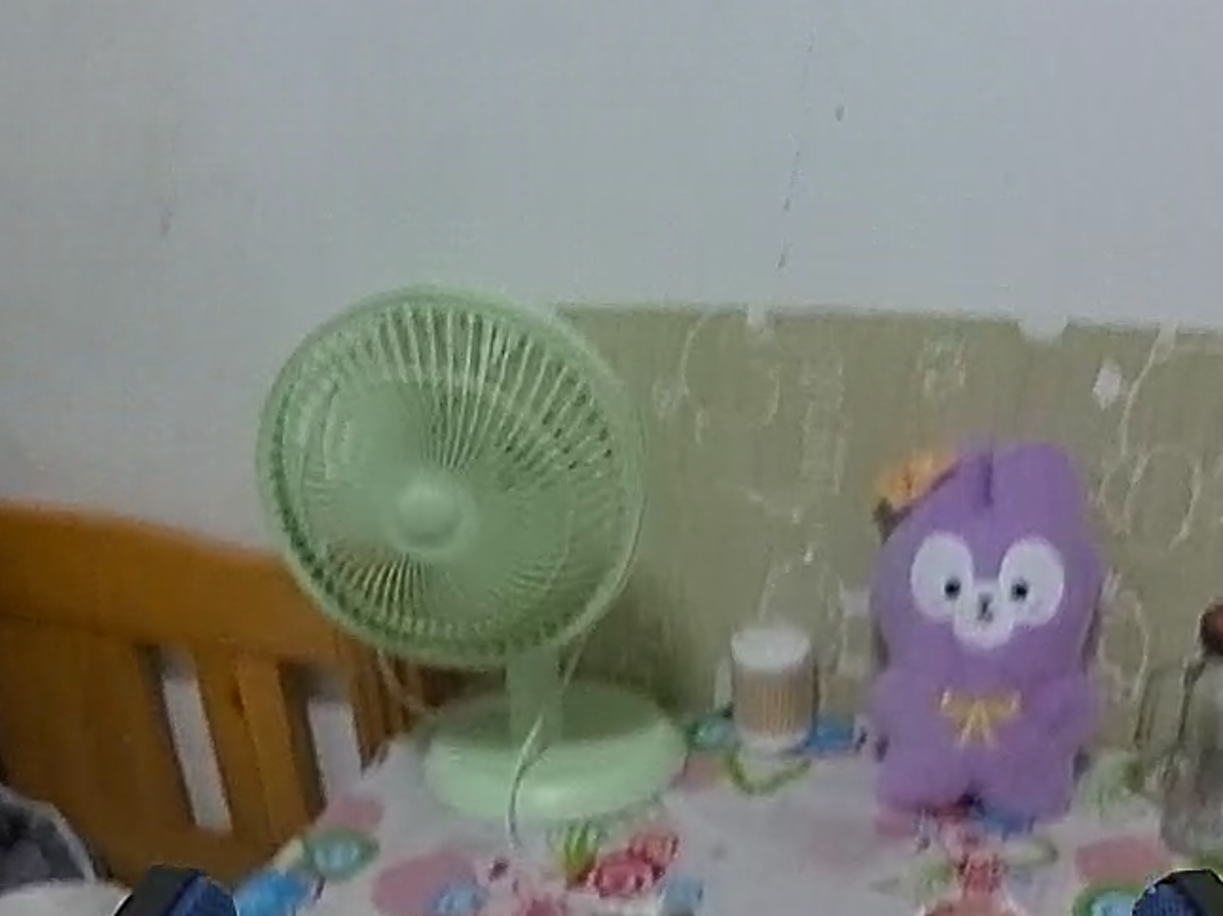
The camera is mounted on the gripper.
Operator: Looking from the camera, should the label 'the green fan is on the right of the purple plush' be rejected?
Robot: yes
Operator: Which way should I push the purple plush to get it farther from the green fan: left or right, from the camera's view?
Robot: right
